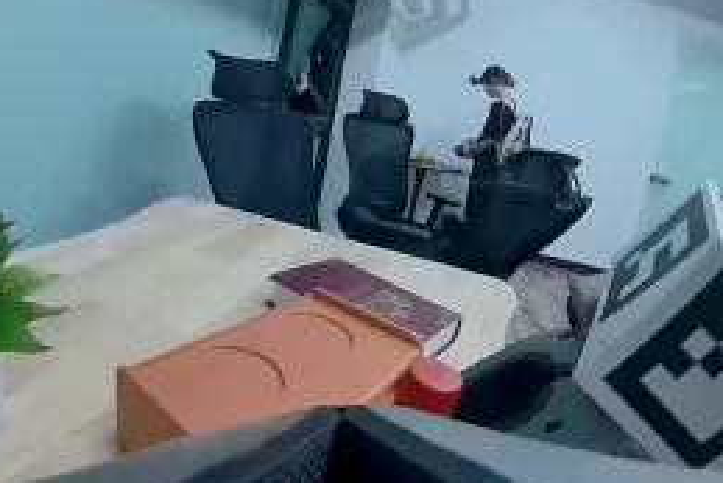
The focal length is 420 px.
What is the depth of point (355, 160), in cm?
222.1
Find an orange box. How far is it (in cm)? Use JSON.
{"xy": [311, 353], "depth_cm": 36.2}
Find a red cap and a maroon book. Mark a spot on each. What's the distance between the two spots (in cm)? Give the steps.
Red cap: at (428, 386), depth ≈ 19.9 cm
Maroon book: at (422, 319), depth ≈ 51.9 cm
Difference in the image plane ≈ 8.7 cm
Depth difference = 51.9 - 19.9 = 32.0 cm
Total distance = sqrt(difference in the image plane^2 + depth difference^2) = sqrt(8.7^2 + 32.0^2) = 33.2 cm
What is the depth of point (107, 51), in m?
1.06
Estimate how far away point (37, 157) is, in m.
0.93
